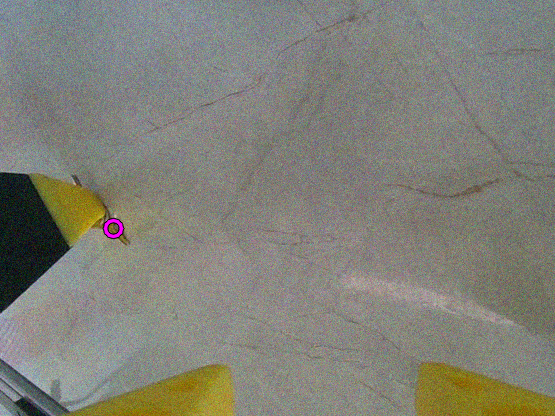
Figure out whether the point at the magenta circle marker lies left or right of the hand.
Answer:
That's left.
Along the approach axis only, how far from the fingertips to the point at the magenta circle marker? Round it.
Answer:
5 inches more.
